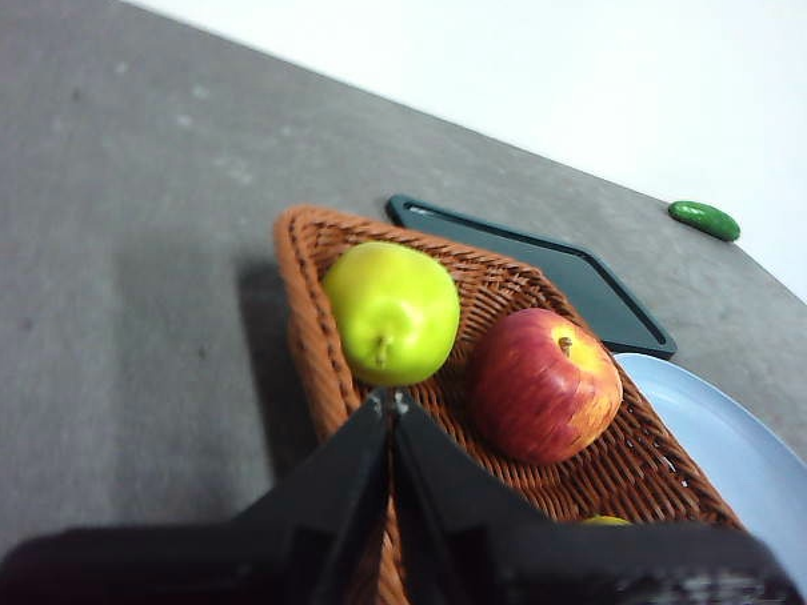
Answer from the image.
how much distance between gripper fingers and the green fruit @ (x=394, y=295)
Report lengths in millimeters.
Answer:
Straight-line range from the fingertips to the green fruit @ (x=394, y=295): 135 millimeters.
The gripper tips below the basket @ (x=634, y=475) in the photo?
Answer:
No.
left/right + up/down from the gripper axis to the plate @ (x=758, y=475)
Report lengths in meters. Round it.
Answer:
The sideways and vertical offset from the gripper's axis to the plate @ (x=758, y=475) is 0.28 meters to the right and 0.22 meters down.
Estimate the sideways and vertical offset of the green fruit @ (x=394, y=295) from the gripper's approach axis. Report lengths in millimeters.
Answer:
The sideways and vertical offset from the gripper's axis to the green fruit @ (x=394, y=295) is 2 millimeters to the right and 25 millimeters down.
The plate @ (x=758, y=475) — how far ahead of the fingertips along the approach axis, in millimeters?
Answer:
Depth-wise, along the approach, the plate @ (x=758, y=475) lies in front of the fingers by 267 millimeters.
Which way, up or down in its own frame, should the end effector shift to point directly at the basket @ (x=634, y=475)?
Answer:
For pointing at the basket @ (x=634, y=475), the required vertical shift in the gripper frame is down.
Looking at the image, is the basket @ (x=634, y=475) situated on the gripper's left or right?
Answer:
To bring the tool in line with the basket @ (x=634, y=475), nudge it right.
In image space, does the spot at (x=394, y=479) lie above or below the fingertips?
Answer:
The spot at (x=394, y=479) appears below the fingertips in the frame.
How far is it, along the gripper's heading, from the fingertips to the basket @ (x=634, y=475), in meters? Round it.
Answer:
The along-axis distance from the fingertips to the basket @ (x=634, y=475) works out to 0.14 meters.
